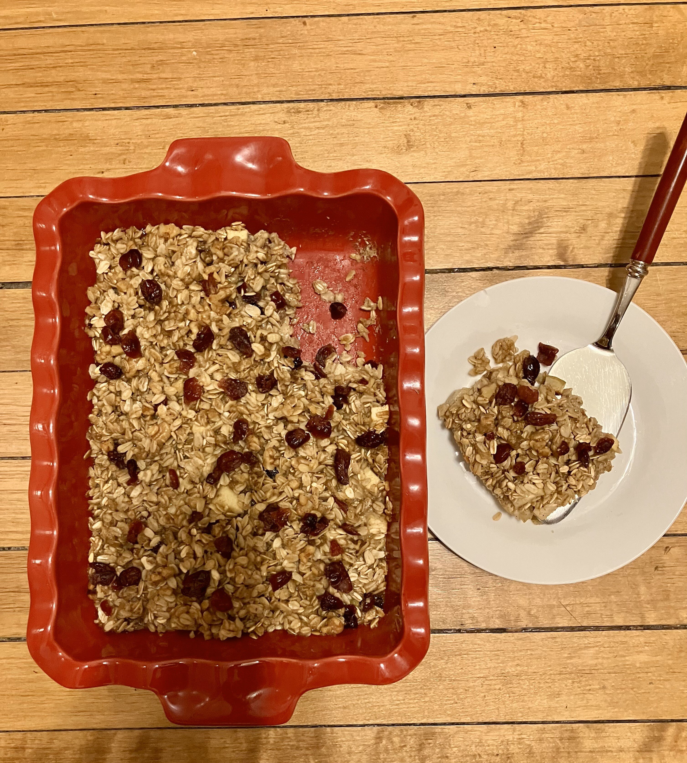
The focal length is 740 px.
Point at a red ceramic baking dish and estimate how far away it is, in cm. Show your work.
Location: (64, 421)
Endpoints: (201, 723), (256, 137)
Span in pixels = sqrt((256 - 201)^2 + (723 - 137)^2) = 589 px
Actual span: about 37.0 cm
Depth = focal length * actual span / span in pixels = 740 * 37.0 / 589 = 46.5 cm
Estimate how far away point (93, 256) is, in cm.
49.8
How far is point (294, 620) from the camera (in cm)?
48.4
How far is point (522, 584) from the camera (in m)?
0.528
